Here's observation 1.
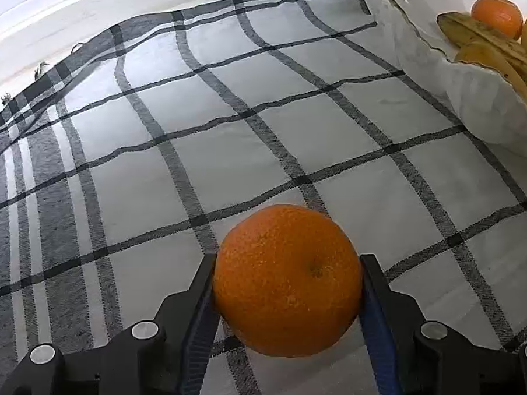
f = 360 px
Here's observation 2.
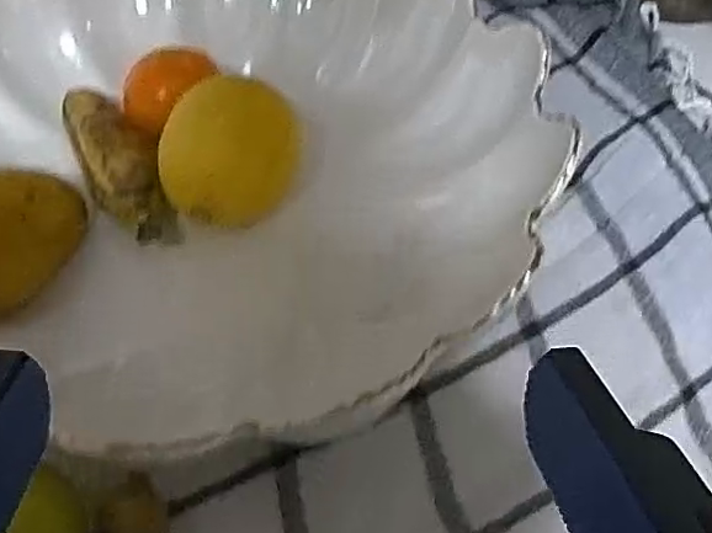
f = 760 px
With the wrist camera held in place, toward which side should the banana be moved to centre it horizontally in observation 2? right
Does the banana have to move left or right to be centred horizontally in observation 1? left
